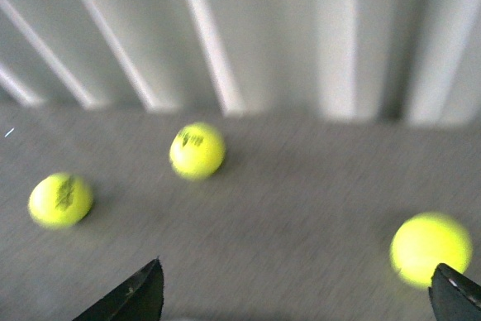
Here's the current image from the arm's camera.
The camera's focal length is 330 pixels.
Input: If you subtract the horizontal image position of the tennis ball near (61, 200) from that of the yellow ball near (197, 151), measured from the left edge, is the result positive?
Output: yes
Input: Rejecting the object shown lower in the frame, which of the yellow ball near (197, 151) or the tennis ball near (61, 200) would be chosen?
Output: the yellow ball
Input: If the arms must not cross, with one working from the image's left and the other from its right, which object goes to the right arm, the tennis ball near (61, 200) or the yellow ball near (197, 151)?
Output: the yellow ball
